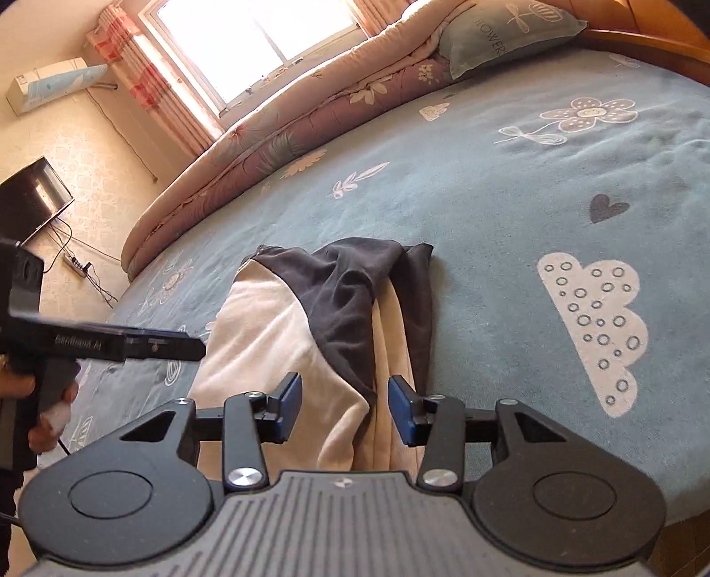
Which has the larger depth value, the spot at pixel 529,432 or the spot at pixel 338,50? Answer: The spot at pixel 338,50.
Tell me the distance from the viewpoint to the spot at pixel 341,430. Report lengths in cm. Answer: Approx. 15 cm.
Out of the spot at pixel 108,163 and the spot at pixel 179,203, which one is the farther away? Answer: The spot at pixel 108,163.
